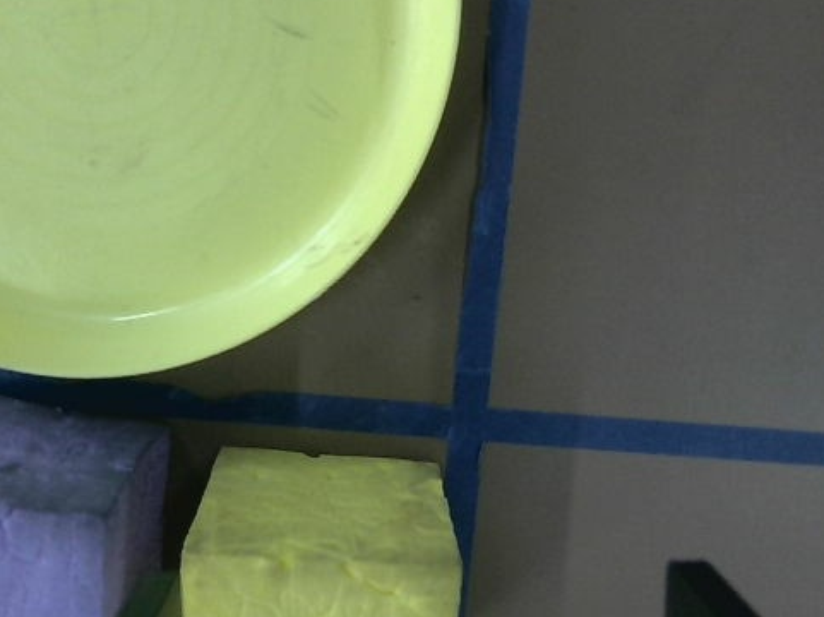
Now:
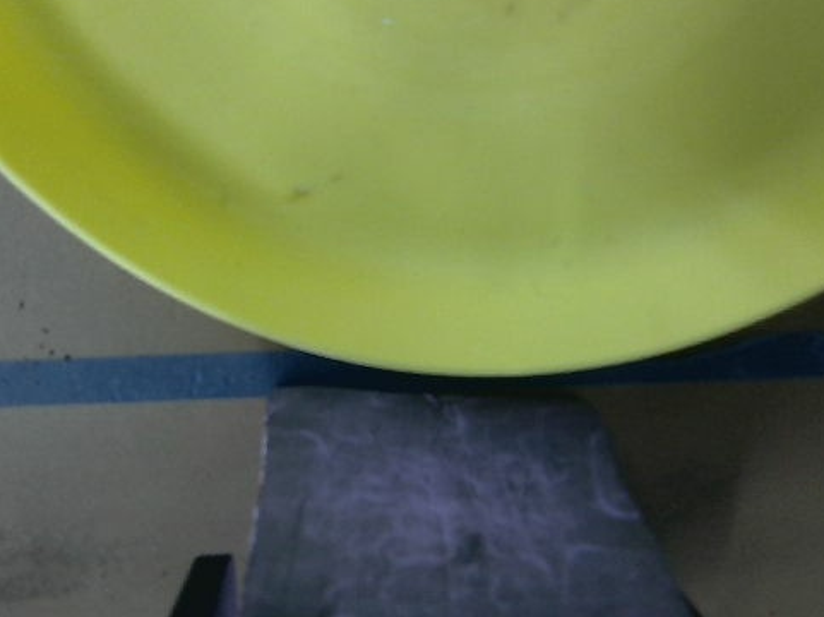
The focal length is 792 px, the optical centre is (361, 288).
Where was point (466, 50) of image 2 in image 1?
[67, 183]
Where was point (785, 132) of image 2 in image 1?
[252, 253]
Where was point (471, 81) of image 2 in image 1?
[70, 202]
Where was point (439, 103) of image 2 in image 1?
[50, 212]
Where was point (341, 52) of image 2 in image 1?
out of view
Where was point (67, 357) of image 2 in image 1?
out of view
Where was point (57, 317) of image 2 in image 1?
out of view
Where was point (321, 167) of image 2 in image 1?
out of view
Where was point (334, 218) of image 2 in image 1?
out of view
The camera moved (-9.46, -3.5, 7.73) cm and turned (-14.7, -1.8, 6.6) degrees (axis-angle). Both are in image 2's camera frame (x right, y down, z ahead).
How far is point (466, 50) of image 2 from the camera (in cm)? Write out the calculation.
Same point in image 1: (67, 183)
Lens distortion: small
Without the rotation = (67, 183) rotated by (14.7, 1.8, -6.6) degrees = (54, 3)
Disparity in x = 54 − 466 = -412 px
Pixels from centre = 54 − 361 = -307 px
Depth = (focal length × move right − pixels from centre × move ahead) / disparity = (792 × (-9.46) − (-307) × 7.73) / (-412) = (-7492.32 − (-2373.11)) / (-412) = -5119.21 / (-412) = 12.4 cm
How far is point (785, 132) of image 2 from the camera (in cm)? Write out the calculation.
Same point in image 1: (252, 253)
Lens distortion: small
Without the rotation = (252, 253) rotated by (14.7, 1.8, -6.6) degrees = (258, 56)
Disparity in x = 258 − 785 = -527 px
Pixels from centre = 258 − 361 = -103 px
Depth = (focal length × move right − pixels from centre × move ahead) / disparity = (792 × (-9.46) − (-103) × 7.73) / (-527) = (-7492.32 − (-796.19)) / (-527) = -6696.13 / (-527) = 12.7 cm
